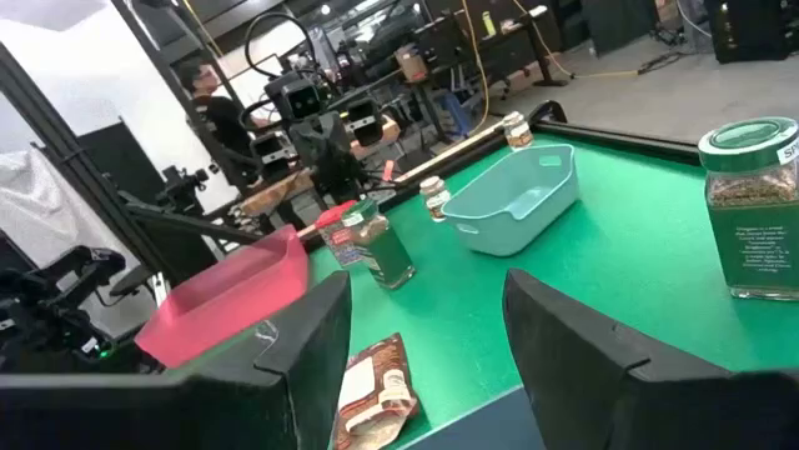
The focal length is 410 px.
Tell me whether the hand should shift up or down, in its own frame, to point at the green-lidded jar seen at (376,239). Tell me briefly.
It's down.
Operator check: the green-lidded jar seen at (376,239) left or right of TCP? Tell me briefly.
Pretty sure it's left.
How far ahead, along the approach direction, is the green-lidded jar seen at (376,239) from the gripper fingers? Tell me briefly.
Around 341 millimeters to go.
